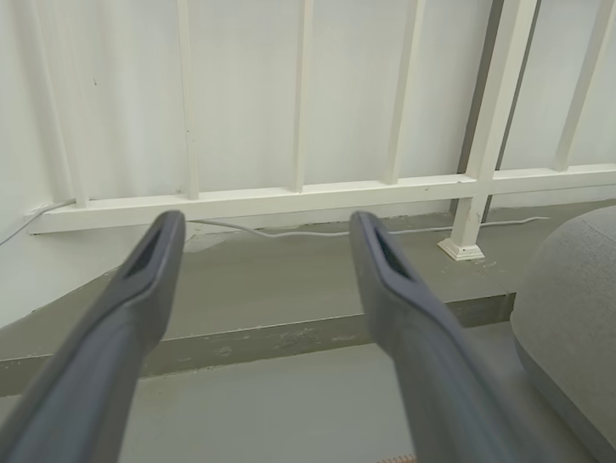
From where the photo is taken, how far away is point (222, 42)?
2.530 feet

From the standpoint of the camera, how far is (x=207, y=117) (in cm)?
82.1

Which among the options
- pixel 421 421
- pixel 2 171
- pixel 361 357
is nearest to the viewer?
pixel 421 421

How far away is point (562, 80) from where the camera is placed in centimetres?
102.0

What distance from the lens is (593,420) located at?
0.574m

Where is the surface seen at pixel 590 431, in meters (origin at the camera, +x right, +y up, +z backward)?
(0.363, -0.258, -0.591)

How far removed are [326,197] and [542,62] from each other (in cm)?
63.3

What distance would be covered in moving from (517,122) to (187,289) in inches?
34.23

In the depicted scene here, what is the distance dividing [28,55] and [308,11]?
42.7cm

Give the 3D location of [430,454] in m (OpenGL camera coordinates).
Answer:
(0.020, -0.037, -0.075)

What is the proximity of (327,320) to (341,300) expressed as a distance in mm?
61

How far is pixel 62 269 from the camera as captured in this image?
28.61 inches

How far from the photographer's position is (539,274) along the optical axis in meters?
0.649

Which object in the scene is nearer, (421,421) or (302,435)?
(421,421)

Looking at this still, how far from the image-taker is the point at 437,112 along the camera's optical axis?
1015mm

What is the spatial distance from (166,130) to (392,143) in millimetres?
442

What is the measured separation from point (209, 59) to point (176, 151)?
0.650 ft

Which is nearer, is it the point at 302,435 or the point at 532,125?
the point at 302,435

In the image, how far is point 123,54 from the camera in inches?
27.63

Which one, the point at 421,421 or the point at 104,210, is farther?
the point at 104,210

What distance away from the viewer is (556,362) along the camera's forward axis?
24.56 inches

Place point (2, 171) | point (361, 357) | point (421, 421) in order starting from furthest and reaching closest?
point (361, 357), point (2, 171), point (421, 421)

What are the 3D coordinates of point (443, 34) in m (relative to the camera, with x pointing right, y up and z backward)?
(0.298, 0.433, -0.928)
